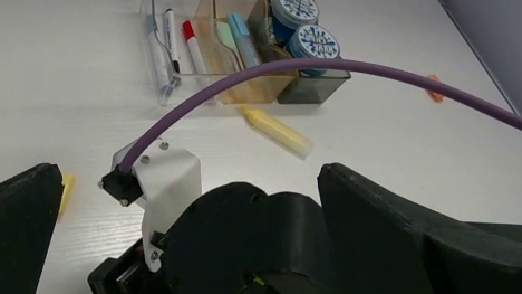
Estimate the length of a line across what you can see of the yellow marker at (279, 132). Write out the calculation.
True size ≈ 10.3 cm
Endpoints: (240, 107), (310, 151)
Apparent size = √((310 − 240)² + (151 − 107)²) = 83 px
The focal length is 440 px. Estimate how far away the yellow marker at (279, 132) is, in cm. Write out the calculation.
Depth = focal length × true size ÷ apparent size = 440 × 10.3 ÷ 83 = 54.6 cm
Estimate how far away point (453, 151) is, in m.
0.646
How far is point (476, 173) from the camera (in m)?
0.638
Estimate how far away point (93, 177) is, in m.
0.433
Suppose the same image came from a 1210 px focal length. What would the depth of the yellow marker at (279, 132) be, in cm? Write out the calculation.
Depth = focal length × true size ÷ apparent size = 1210 × 10.3 ÷ 83 = 150.2 cm
